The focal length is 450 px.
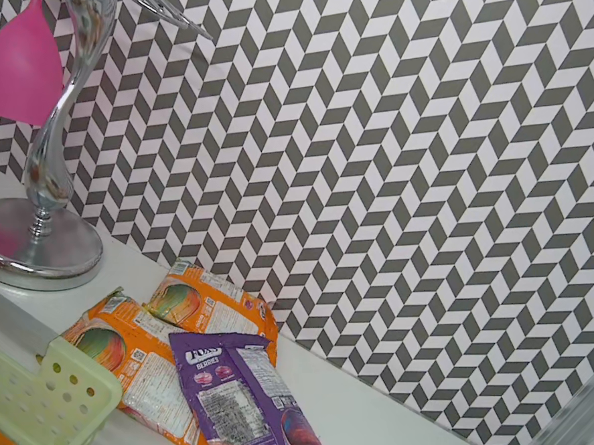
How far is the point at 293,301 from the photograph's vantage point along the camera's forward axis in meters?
0.619

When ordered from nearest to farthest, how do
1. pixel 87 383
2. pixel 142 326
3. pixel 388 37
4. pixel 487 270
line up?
pixel 87 383, pixel 142 326, pixel 388 37, pixel 487 270

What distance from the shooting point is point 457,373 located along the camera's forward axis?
2.055 feet

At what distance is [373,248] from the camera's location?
0.589 metres

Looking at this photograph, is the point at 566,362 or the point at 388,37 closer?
the point at 388,37

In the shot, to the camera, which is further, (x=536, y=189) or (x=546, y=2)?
(x=536, y=189)

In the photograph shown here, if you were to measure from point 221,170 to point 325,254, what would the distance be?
0.169m

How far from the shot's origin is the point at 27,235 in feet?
1.585

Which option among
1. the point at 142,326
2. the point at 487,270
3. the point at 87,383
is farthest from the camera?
the point at 487,270

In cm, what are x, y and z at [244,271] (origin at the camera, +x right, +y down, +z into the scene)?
(-7.3, 6.4, 61.1)

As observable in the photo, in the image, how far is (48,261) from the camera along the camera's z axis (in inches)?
18.52

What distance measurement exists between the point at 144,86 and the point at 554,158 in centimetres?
48.0

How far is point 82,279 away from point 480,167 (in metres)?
0.479

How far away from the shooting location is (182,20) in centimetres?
43.6

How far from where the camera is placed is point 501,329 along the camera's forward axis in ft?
1.982

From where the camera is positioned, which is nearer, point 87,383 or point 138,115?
point 87,383

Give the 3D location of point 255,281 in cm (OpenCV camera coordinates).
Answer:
(-5.9, 7.7, 61.6)

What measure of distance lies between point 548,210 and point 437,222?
0.116 metres

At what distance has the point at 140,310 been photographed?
46.8cm

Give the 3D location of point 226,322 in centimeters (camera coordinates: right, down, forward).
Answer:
(-8.7, 11.4, 53.7)

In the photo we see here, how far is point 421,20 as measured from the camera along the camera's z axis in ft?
1.654

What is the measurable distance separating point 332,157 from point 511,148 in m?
0.194

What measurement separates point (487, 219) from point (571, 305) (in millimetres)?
142
